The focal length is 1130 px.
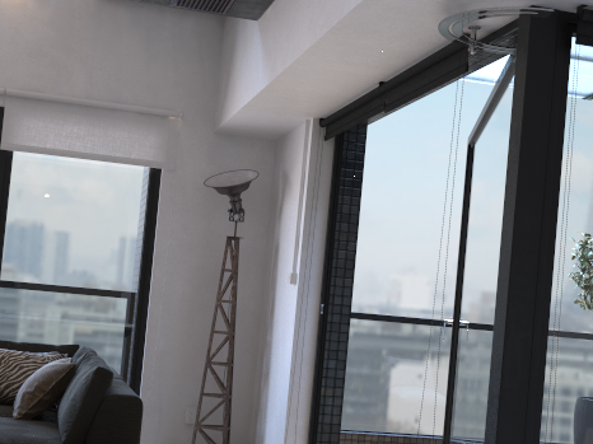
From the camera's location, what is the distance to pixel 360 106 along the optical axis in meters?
5.45

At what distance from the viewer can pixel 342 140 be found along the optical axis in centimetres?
619

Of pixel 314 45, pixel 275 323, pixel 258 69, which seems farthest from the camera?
pixel 275 323

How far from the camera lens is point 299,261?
20.1 feet

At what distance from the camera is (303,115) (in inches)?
241

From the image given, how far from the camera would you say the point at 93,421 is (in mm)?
4644

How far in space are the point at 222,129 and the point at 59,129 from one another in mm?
969

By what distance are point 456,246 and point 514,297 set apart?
134 ft

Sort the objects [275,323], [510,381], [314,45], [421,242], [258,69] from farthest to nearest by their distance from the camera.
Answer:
[421,242], [275,323], [258,69], [314,45], [510,381]

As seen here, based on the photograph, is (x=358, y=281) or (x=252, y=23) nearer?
(x=252, y=23)

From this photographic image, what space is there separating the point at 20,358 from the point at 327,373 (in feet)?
5.31

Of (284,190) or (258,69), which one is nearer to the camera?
(258,69)

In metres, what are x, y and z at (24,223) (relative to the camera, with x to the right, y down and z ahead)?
(-1.63, 0.01, 6.85)

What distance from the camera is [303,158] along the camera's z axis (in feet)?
20.5

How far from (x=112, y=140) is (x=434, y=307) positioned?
37.8 metres

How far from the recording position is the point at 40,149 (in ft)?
22.3

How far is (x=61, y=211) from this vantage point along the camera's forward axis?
22.7 feet

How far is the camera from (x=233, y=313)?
6695mm

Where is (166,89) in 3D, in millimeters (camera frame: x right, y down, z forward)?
(-798, -810, 7006)

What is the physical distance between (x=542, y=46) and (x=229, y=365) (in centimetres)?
350

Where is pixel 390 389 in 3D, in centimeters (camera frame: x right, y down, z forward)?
(70, 125, 836)

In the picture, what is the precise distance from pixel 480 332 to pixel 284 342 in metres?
1.82

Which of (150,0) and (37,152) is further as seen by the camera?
(37,152)
